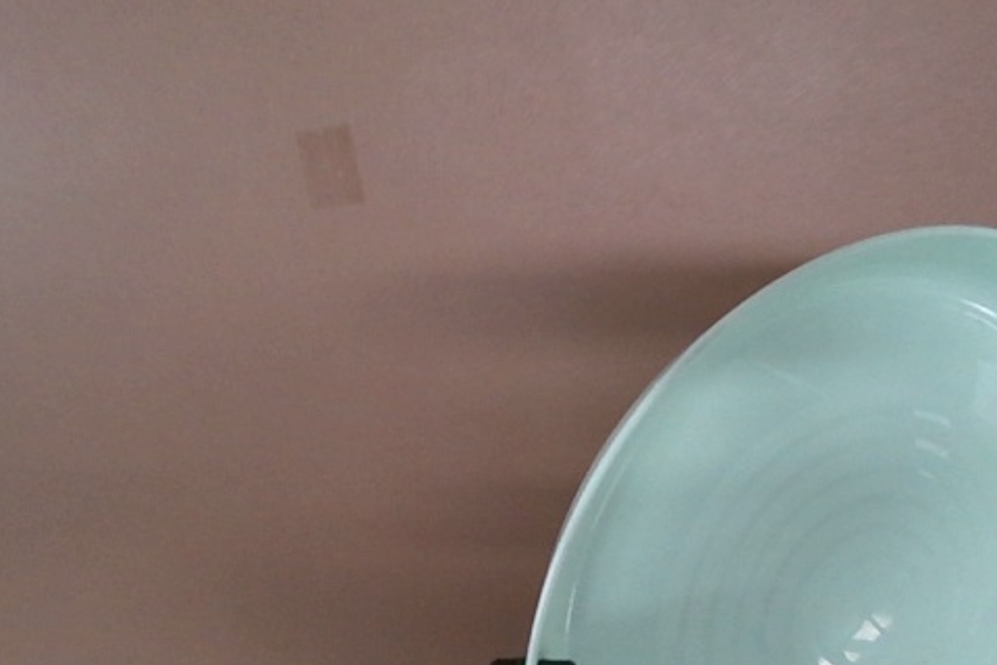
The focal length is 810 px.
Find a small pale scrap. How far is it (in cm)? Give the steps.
Position in the image: (331, 171)
Edges: (322, 129), (337, 204)
Apparent size = √((337 − 322)² + (204 − 129)²) = 76 px
Real size ≈ 2.8 cm
Distance = focal length × real size / apparent size = 810 × 2.8 / 76 = 29.8 cm
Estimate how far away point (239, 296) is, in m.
0.32
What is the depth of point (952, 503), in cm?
17.4
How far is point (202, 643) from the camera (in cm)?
37.4
